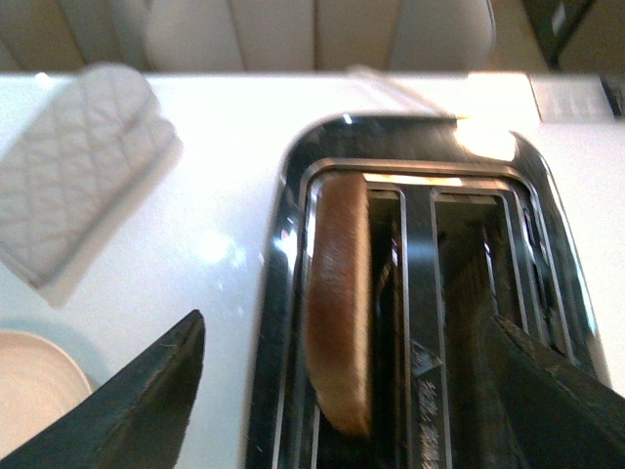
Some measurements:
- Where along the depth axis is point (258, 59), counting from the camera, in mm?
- 644 mm.
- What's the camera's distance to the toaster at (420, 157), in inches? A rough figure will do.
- 8 in.
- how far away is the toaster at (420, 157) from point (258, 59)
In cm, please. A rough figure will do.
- 52 cm.
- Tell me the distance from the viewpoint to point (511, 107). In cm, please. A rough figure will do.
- 48 cm.
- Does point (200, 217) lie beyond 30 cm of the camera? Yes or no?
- Yes.
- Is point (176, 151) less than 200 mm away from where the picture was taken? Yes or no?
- No.
